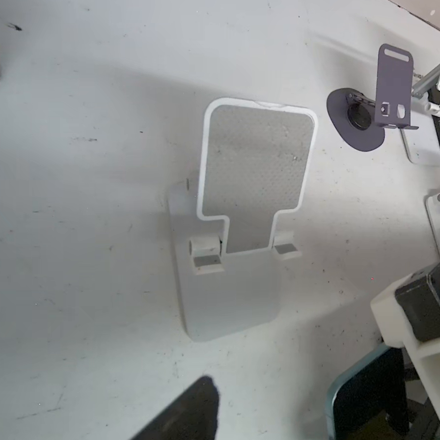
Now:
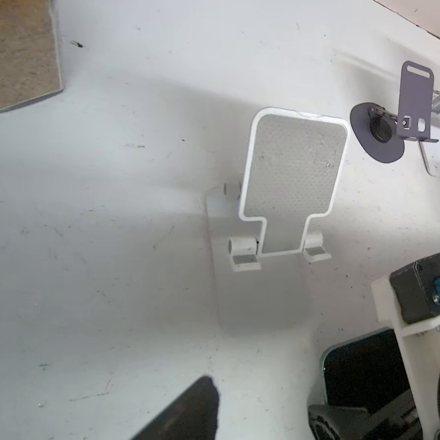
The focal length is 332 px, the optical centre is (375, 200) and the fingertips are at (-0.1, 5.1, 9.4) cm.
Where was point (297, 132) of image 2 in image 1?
[257, 124]
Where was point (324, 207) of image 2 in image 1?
[293, 203]
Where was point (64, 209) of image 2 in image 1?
[4, 211]
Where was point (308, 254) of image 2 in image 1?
[278, 252]
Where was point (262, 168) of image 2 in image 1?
[220, 163]
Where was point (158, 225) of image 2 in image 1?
[114, 225]
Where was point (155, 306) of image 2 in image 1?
[112, 311]
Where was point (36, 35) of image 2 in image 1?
out of view
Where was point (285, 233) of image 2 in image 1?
[251, 231]
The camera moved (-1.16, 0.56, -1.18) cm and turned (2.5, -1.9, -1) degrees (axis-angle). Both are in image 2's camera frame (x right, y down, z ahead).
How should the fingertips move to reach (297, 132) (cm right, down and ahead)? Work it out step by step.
Match in image 1: (257, 124)
Lens distortion: small
Without the rotation = (257, 124) rotated by (-2.5, 1.9, 1) degrees = (271, 138)
Disparity in x = 271 - 297 = -26 px
Pixels from centre = 271 - 375 = -104 px
Depth = (focal length · move right - pixels from centre · move ahead) / disparity = (332 · (-1.16) - (-104) · (-1.18)) / (-26) = (-385.12 - 122.72) / (-26) = -507.84 / (-26) = 19.5 cm
Right of the camera ≈ -4.6 cm
Down from the camera ≈ -3.7 cm
Offset = (right, down, depth) - fingertips = (-4.6, -3.7, 19.5) - (-0.1, 5.1, 9.4) = (-4.5, -8.8, 10.1) cm
If I closed now, would that point be between the fingertips? no
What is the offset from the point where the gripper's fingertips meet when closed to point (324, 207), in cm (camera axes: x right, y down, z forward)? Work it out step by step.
Match in image 1: (293, 203)
Lens distortion: small
Without the rotation = (293, 203) rotated by (-2.5, 1.9, 1) degrees = (304, 216)
Disparity in x = 304 - 324 = -20 px
Pixels from centre = 304 - 375 = -71 px
Depth = (focal length · move right - pixels from centre · move ahead) / disparity = (332 · (-1.16) - (-71) · (-1.18)) / (-20) = (-385.12 - 83.78) / (-20) = -468.9 / (-20) = 23.4 cm
Right of the camera = (x - centre x) · depth / focal length = (324 - 375) · 23.4 / 332 = -3.6 cm
Down from the camera = (y - centre y) · depth / focal length = (207 - 200) · 23.4 / 332 = 0.5 cm
Offset = (right, down, depth) - fingertips = (-3.6, 0.5, 23.4) - (-0.1, 5.1, 9.4) = (-3.5, -4.6, 14.0) cm
If I closed now, would that point be between the fingertips? no
